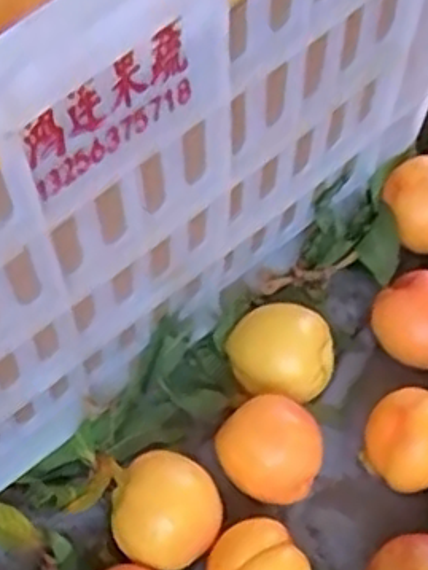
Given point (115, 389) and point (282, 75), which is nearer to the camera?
point (282, 75)

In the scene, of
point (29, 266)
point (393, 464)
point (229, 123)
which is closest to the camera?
point (29, 266)

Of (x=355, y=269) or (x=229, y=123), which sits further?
(x=355, y=269)

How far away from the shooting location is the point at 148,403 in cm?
58.1

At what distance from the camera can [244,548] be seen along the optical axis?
0.500m

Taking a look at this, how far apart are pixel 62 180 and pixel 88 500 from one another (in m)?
0.229

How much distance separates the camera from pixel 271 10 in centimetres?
43.7

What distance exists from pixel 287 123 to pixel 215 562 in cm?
24.6

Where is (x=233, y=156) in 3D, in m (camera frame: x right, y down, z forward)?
(0.009, -0.065, 0.490)

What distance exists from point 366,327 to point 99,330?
188 mm

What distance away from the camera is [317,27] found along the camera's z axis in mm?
476

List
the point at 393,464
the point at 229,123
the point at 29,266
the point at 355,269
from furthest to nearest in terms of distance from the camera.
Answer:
1. the point at 355,269
2. the point at 393,464
3. the point at 229,123
4. the point at 29,266

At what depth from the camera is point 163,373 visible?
0.585 metres

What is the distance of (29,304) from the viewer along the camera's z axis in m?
0.445

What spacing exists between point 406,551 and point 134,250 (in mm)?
220

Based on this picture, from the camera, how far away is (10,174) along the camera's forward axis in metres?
0.373

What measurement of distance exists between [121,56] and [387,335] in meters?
0.279

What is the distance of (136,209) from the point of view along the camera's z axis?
46.1 centimetres

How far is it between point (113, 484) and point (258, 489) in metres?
0.094

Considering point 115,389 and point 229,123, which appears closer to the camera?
point 229,123

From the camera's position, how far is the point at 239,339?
22.53 inches

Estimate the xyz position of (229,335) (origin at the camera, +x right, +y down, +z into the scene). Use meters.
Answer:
(0.010, 0.033, 0.581)

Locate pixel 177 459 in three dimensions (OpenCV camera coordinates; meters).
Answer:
(-0.020, 0.100, 0.510)
